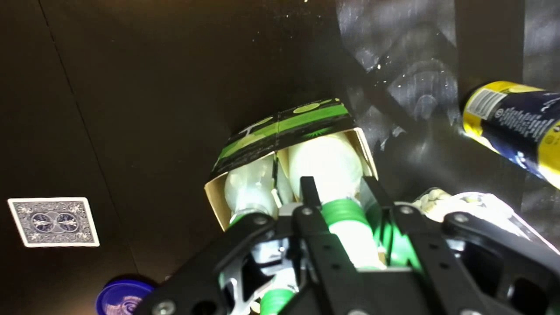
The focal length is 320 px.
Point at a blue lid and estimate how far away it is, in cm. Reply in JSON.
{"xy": [123, 299], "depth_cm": 40.0}
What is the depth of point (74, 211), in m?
0.36
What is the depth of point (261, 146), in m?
0.22
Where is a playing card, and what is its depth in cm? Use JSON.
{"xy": [54, 221], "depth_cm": 36.5}
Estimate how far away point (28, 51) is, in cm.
29.7
